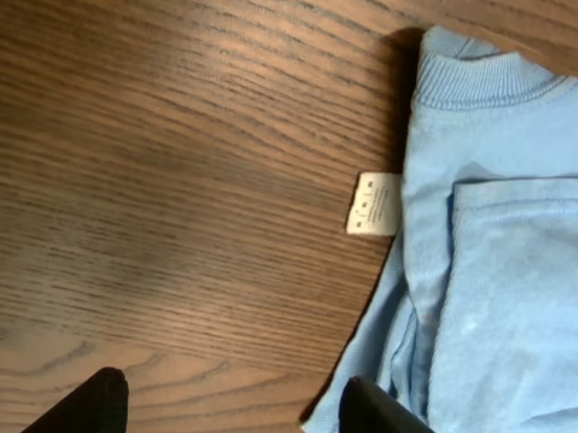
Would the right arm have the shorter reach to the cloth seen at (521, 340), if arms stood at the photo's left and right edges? yes
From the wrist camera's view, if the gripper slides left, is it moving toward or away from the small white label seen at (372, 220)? away from
